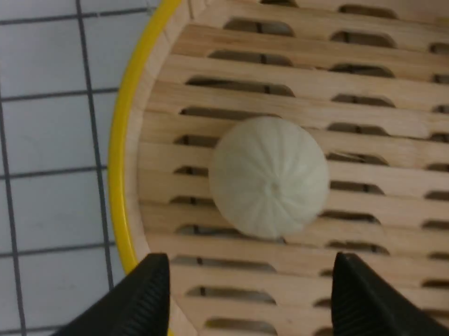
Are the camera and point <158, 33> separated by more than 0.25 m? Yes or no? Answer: No
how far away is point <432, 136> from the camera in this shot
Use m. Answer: 0.218
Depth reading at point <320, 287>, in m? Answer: 0.203
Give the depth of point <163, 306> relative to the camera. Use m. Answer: 0.104
